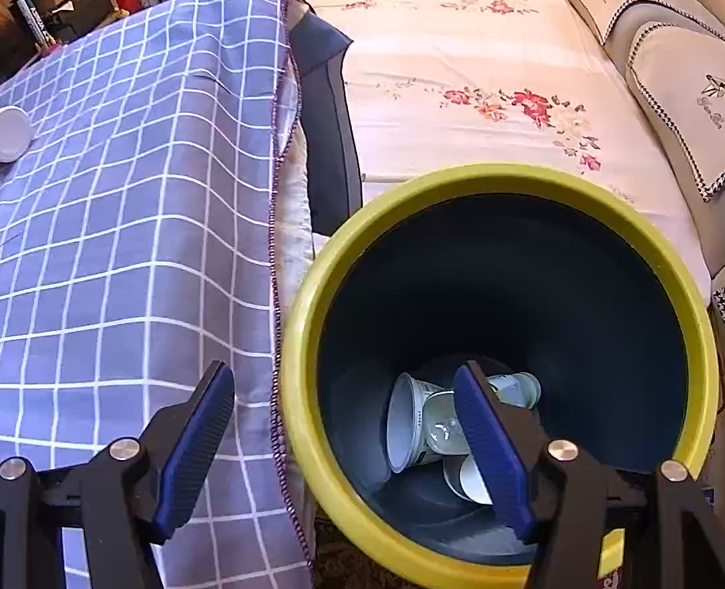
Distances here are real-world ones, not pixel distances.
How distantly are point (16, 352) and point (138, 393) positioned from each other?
3.48 inches

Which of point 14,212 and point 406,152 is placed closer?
point 14,212

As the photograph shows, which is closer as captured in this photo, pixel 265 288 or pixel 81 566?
pixel 81 566

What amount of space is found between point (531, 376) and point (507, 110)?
33.32 inches

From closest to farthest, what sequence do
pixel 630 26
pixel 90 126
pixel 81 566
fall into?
pixel 81 566 → pixel 90 126 → pixel 630 26

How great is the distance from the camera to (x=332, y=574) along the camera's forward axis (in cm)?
67.1

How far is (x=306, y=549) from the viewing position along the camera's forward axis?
0.16m

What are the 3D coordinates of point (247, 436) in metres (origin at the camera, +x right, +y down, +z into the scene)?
(-0.053, 0.067, 0.179)

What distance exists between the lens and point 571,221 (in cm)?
23.0

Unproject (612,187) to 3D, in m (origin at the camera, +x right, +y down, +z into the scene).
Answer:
(0.583, -0.236, 0.798)

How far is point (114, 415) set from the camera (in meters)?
0.14

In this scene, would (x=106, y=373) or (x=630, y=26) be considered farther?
(x=630, y=26)

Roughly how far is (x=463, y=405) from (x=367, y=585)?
771 millimetres

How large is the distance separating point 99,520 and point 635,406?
0.891ft

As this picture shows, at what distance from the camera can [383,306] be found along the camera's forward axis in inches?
10.71

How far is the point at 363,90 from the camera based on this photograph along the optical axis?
3.394ft

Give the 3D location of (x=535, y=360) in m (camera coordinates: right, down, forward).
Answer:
(0.155, 0.061, 0.341)

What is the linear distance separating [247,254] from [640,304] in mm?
242

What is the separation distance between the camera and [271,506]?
165mm

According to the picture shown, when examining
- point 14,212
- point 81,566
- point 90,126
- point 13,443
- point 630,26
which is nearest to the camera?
point 81,566

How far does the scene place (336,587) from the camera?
2.156 ft

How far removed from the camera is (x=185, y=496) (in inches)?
2.82

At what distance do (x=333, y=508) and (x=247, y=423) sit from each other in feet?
0.19
